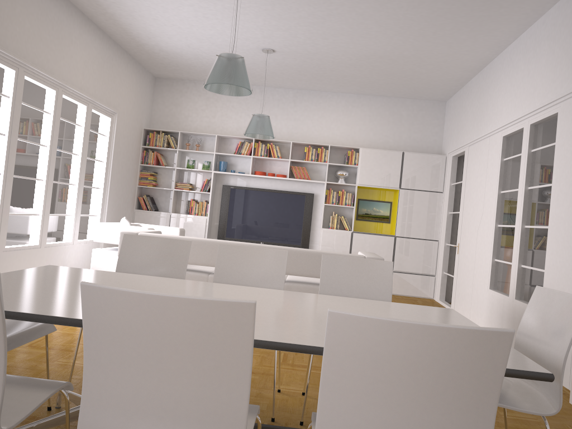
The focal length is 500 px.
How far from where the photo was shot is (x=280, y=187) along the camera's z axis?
8.97 m

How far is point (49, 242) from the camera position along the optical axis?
618 centimetres

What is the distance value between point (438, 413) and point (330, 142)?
312 inches

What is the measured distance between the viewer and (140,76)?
850 cm

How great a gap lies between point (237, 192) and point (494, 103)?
451 cm

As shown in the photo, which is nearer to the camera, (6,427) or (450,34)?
(6,427)

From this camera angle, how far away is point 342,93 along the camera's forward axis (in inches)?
356

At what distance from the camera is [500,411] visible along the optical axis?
3.30m

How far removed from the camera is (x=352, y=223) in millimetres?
8596

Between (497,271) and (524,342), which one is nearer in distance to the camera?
(524,342)

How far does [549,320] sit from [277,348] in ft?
4.50

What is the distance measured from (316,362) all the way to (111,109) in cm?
519

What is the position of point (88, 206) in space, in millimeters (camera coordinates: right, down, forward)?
(-2848, 33, 7144)

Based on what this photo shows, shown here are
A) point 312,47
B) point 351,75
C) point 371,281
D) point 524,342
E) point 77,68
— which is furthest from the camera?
point 351,75

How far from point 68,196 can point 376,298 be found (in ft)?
15.9

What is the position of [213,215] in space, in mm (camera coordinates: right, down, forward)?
(-1317, 214, 9019)

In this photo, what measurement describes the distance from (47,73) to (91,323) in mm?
5163

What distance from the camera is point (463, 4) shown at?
5.08m

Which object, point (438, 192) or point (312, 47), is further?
point (438, 192)

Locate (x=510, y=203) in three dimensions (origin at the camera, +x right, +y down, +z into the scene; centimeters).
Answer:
(256, -1, 565)

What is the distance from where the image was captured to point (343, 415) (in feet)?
4.36

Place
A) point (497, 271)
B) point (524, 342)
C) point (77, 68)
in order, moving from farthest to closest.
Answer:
point (77, 68)
point (497, 271)
point (524, 342)

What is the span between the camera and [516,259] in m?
5.21
